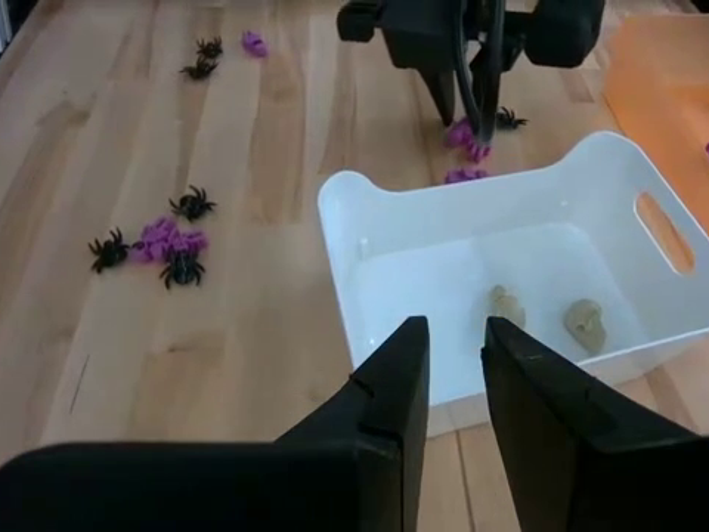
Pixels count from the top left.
> If the wrist turned the camera toward the black spider at (192, 207), would it be turning right or left?
[A] right
[B] left
[B] left
> Would the black spider at (192, 207) survive a crop that discards the right half of the image?
[A] yes
[B] no
[A] yes
